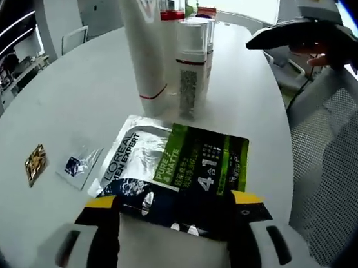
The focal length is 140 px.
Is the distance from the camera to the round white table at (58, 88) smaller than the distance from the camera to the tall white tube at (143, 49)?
no
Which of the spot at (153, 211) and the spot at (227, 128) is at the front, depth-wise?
spot at (153, 211)
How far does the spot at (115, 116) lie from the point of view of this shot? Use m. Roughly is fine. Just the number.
0.19
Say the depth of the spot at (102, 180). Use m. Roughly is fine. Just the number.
0.13
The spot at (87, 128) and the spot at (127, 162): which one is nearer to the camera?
spot at (127, 162)
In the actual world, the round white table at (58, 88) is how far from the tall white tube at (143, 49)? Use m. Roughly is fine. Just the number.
0.36
